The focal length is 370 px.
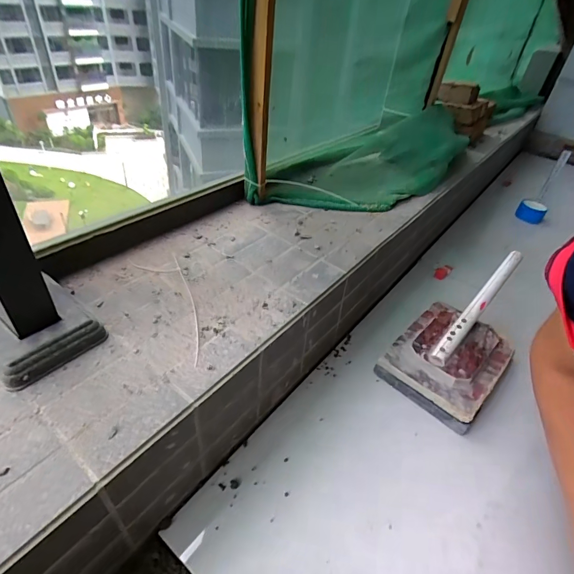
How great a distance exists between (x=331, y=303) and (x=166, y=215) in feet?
0.949

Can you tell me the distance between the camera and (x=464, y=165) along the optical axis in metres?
0.943

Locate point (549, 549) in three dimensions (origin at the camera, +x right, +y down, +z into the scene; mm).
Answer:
(313, 313, 441)

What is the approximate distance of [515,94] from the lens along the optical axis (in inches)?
69.69

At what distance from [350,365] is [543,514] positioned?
12.32 inches

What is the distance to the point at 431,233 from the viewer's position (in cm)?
92.8

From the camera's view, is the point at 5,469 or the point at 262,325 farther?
the point at 262,325

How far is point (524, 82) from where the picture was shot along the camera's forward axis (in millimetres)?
1850

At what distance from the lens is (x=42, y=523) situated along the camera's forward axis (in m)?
0.279

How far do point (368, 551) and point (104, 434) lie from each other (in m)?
0.321

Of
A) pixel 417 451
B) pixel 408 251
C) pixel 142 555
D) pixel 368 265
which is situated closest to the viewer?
pixel 142 555

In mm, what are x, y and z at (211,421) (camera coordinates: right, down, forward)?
(-84, 151, 415)

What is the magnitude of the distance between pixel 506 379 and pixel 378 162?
548mm

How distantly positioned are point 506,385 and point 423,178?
0.459 metres

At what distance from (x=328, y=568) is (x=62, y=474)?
0.972 ft

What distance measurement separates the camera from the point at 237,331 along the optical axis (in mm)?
443

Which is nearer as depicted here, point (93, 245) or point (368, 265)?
point (93, 245)

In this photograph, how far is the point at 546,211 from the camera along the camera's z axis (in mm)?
1139

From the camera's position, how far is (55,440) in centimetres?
32.4

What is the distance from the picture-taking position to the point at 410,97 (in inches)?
36.63

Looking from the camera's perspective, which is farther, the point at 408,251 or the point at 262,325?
the point at 408,251

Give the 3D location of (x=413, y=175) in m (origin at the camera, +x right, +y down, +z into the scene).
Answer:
(0.282, -0.247, 0.822)

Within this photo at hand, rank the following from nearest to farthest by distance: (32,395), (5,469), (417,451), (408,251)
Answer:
1. (5,469)
2. (32,395)
3. (417,451)
4. (408,251)
